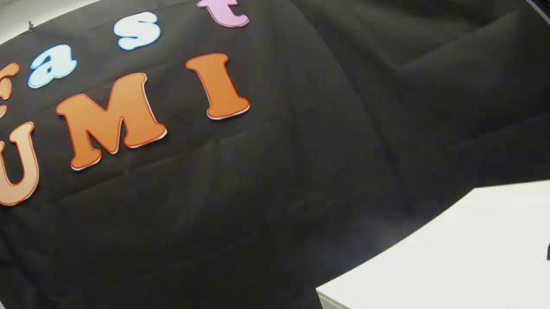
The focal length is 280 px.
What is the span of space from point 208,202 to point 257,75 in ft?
1.867

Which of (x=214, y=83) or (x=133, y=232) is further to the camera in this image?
(x=214, y=83)

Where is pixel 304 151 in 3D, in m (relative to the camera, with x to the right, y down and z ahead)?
(0.105, -0.017, 1.024)

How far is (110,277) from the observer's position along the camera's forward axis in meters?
0.795

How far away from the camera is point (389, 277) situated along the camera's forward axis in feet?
1.229

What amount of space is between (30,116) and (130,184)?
581 millimetres

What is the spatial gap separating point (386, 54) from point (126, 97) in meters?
0.984

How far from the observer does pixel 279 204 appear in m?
0.963

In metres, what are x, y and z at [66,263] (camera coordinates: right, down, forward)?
(-0.767, 0.431, 0.773)

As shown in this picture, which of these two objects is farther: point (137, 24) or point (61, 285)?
point (137, 24)

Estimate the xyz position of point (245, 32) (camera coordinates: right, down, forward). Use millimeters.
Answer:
(-98, -598, 1106)

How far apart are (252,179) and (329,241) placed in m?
0.379

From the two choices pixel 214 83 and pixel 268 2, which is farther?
pixel 268 2

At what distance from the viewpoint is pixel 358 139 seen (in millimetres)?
1078

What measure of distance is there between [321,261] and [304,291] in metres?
0.141

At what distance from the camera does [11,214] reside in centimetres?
74.8

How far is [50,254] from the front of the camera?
0.766m

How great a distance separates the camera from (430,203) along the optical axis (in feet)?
3.227

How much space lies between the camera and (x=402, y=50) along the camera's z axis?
93.8 centimetres

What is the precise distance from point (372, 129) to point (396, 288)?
86.0 centimetres

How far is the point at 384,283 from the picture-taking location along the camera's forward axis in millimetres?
363
